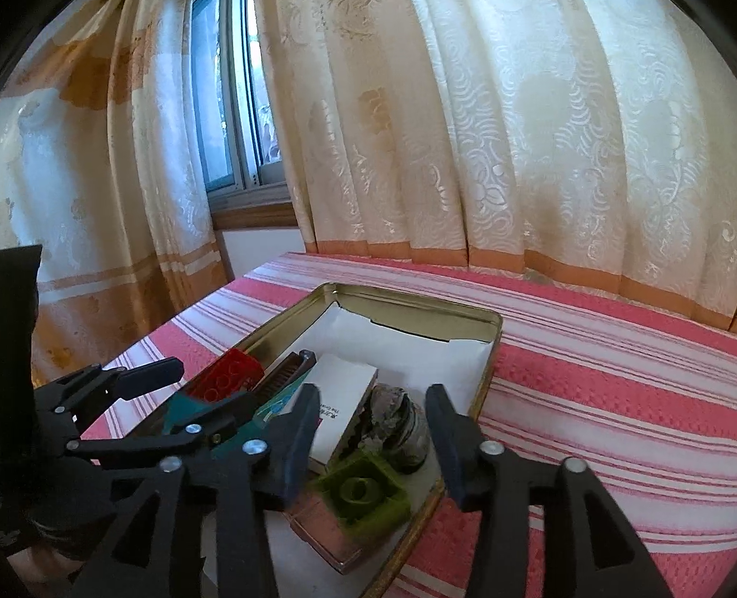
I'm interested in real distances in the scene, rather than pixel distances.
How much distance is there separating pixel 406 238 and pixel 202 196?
0.671m

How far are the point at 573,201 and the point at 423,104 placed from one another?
0.777 feet

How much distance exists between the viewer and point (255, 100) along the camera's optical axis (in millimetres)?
692

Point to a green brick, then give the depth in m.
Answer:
(363, 497), 0.105 m

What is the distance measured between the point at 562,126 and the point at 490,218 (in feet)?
0.562

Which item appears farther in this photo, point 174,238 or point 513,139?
point 174,238

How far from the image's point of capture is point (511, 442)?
0.570ft

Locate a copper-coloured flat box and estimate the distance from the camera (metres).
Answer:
(330, 535), 0.114 metres

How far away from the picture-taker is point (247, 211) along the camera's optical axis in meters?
0.730

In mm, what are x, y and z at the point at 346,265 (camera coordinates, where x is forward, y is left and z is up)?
(511, 38, 60)

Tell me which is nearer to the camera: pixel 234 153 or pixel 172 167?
pixel 172 167

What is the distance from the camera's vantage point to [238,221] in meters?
0.773

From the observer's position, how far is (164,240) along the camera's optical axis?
81.9cm

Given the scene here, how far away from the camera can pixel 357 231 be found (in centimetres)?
51.6

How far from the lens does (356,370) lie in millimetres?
187

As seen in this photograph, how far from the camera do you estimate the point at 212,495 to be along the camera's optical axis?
0.060 meters

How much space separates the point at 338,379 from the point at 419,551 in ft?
0.399

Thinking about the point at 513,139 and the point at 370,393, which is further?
the point at 513,139

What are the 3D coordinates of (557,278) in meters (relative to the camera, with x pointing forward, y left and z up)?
(0.359, -0.274, 0.034)
